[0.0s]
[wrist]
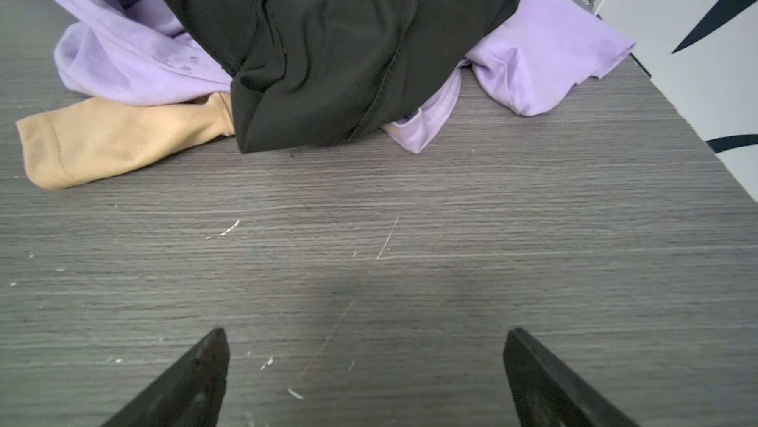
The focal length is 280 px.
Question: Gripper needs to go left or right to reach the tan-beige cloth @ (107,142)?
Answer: left

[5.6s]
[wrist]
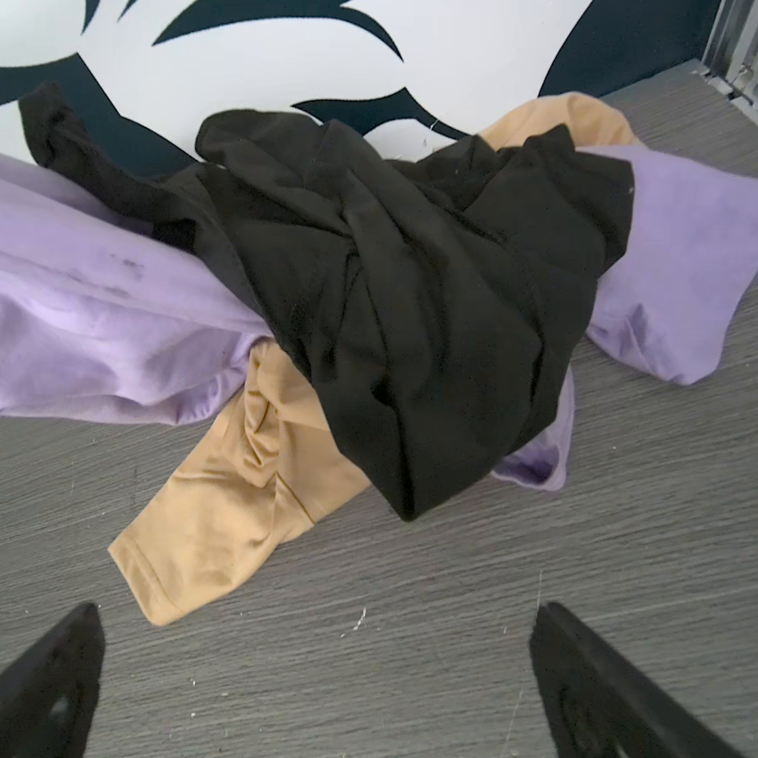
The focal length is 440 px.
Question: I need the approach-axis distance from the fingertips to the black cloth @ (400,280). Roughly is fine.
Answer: around 0.14 m

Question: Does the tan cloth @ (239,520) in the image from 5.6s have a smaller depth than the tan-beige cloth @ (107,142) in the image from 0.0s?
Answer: no

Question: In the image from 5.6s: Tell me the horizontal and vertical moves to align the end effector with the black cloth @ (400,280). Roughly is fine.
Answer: 0.04 m right / 0.03 m up

